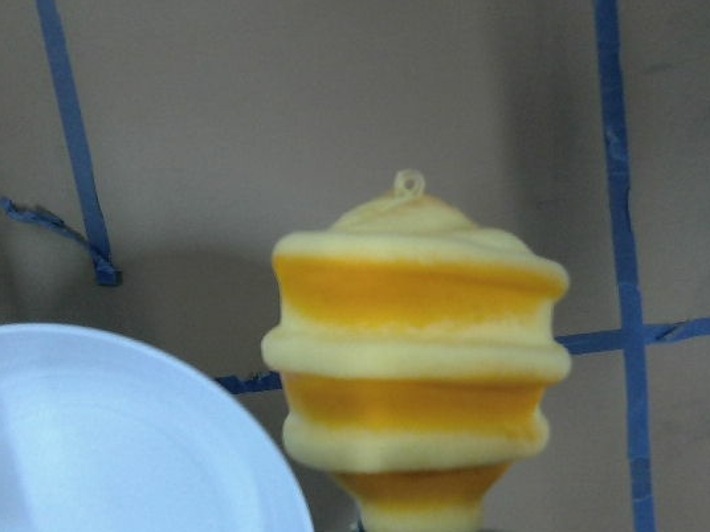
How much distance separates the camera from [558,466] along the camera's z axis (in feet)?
0.979

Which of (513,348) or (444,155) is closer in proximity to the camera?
(513,348)

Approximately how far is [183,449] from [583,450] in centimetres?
19.4

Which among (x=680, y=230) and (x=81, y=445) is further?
(x=81, y=445)

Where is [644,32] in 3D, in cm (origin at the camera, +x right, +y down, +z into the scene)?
(12.3, -10.0, 26.4)

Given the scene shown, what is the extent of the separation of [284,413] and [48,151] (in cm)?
16.6

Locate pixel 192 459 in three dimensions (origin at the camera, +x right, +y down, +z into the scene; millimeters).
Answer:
(-78, 93, 295)

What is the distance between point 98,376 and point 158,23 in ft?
0.539

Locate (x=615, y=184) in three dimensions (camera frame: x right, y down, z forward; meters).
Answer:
(0.116, -0.036, 0.275)

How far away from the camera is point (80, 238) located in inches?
11.57

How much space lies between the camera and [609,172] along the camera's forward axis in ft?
0.900

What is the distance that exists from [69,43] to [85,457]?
0.196 meters

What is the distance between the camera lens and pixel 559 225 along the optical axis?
0.279 m

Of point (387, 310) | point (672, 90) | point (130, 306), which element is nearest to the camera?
point (387, 310)

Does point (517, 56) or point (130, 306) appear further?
point (130, 306)

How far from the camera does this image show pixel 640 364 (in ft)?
0.943

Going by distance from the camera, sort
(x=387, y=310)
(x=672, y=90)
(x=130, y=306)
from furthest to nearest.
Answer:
(x=130, y=306)
(x=672, y=90)
(x=387, y=310)

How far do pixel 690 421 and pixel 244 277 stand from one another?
224mm

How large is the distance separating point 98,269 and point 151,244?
0.029 metres

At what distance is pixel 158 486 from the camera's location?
30.0cm

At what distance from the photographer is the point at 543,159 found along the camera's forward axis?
0.275 metres

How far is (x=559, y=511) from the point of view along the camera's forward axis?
302 mm

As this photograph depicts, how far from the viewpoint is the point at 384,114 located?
27.6cm
